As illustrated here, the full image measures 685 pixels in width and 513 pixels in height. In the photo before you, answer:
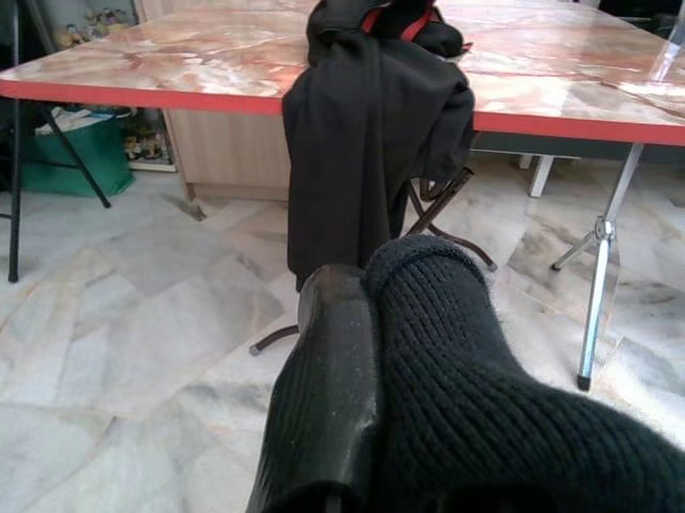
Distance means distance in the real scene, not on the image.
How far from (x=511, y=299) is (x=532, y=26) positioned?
728 millimetres

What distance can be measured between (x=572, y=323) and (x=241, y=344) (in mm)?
897

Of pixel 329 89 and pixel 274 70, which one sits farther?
pixel 274 70

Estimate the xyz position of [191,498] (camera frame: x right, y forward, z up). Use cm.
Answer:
(-30.3, 83.4, -47.1)

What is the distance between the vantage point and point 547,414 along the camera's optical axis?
0.065 metres

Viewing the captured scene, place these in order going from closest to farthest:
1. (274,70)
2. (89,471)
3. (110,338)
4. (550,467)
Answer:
(550,467) < (274,70) < (89,471) < (110,338)

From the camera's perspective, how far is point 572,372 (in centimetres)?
104.8

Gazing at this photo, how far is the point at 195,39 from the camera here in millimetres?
743

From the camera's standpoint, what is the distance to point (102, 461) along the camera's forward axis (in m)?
0.899

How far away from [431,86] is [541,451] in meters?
0.402

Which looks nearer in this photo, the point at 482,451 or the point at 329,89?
the point at 482,451

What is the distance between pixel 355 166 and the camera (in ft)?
1.429

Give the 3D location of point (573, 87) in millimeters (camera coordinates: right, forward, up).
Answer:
(268, 509, 201)

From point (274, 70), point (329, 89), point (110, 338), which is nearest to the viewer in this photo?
point (329, 89)

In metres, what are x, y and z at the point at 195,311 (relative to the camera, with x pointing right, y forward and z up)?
(-0.438, 1.248, -0.160)

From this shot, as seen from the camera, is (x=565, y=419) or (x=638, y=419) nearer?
(x=565, y=419)

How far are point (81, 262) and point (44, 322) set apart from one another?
0.906ft

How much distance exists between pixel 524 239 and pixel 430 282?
154.1 centimetres

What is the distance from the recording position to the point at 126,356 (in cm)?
112.2

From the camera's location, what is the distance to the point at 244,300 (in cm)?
127.4

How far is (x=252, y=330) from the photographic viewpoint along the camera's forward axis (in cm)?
118.0

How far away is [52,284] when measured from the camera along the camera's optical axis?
135.9cm

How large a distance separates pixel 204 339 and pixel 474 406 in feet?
3.874
